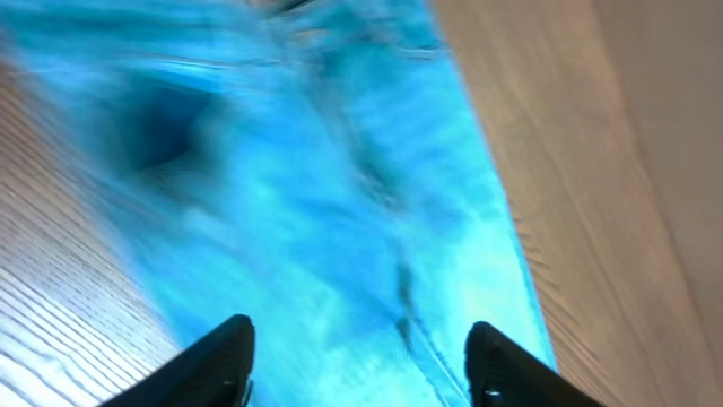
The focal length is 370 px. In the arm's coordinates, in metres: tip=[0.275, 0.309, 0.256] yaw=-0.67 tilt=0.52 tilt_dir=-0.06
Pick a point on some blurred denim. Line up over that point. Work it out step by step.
Blurred denim: pixel (338, 204)
Spot straight below the gripper: (237, 195)
Gap right in the picture ≈ 0.098 m
Gap up in the picture ≈ -0.014 m
Picture right, in the arm's axes = (cos(yaw), sin(yaw)) = (cos(-0.67), sin(-0.67)) = (0.784, -0.621)
Picture up, in the arm's axes = (-sin(yaw), cos(yaw)) = (0.621, 0.784)
Move = gap right × picture right + gap up × picture up = 0.098 × (0.784, -0.621) + (-0.014) × (0.621, 0.784) = (0.068, -0.072) m
New position = tip + move = (0.275, 0.309) + (0.068, -0.072) = (0.343, 0.237) m
Length of the move = √(0.068² + (-0.072)²) = 0.099 m
Lined up before moving (within 0.02 m)? 0.099 ≥ 0.02, so no
